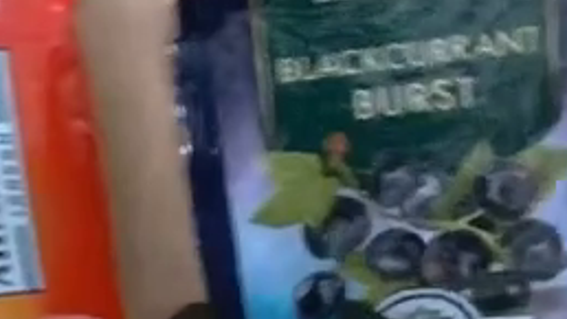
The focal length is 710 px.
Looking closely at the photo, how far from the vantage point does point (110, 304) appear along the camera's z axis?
92mm

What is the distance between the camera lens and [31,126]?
87mm

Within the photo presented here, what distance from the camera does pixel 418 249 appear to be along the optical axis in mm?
100

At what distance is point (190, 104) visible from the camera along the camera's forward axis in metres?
0.091

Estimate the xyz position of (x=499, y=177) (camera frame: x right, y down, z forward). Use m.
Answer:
(0.029, 0.003, 0.101)

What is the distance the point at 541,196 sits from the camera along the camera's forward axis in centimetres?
10.3

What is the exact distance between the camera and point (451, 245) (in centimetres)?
10.1

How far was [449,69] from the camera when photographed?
98mm

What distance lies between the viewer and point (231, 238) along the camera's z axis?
0.308ft

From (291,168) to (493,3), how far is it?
1.37 inches

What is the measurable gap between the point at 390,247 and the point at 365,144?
15mm

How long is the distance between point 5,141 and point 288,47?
3.7 centimetres

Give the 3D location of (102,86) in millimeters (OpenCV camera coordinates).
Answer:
(-24, -9, 92)

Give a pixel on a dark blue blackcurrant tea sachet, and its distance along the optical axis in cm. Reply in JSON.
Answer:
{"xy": [425, 188], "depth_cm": 9.9}

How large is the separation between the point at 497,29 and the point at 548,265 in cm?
3.4
